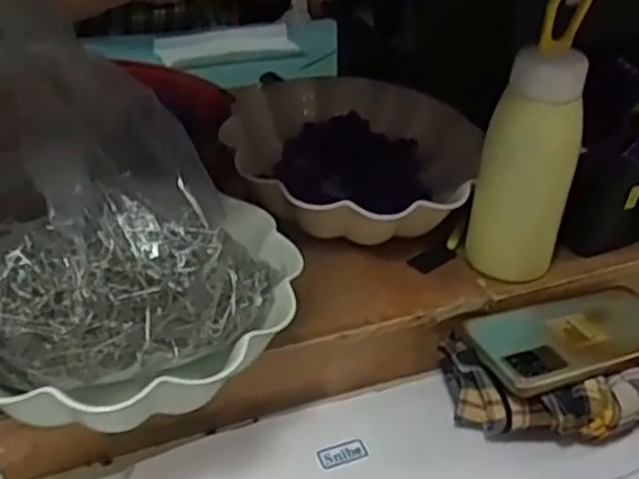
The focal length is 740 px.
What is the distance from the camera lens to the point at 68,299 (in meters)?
0.380

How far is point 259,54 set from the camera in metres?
1.072

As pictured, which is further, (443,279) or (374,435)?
(443,279)

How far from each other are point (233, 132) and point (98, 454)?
27.5 centimetres

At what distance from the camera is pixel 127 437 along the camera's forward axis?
1.568 feet

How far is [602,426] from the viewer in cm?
48.3

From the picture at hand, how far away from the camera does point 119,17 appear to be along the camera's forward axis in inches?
44.87

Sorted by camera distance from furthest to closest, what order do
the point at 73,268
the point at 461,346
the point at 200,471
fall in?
the point at 461,346 → the point at 200,471 → the point at 73,268

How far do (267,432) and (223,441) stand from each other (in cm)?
3.1

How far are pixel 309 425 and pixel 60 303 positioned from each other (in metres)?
0.207

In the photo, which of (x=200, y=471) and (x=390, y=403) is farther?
(x=390, y=403)

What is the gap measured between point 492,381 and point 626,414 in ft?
0.309

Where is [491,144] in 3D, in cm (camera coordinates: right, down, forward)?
(12.2, -6.8, 52.4)

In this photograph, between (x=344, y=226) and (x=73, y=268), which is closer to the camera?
(x=73, y=268)

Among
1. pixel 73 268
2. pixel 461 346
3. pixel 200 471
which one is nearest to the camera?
pixel 73 268

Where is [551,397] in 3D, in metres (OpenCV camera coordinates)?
(0.152, 0.104, 0.483)

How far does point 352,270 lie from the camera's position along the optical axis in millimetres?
558

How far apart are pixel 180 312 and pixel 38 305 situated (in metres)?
0.074

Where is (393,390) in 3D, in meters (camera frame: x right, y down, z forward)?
(0.054, 0.111, 0.541)

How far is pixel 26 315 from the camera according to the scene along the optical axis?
37.5 centimetres

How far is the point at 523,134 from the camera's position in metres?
0.500

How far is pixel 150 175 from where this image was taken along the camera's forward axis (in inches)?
16.50

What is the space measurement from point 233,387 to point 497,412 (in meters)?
0.175
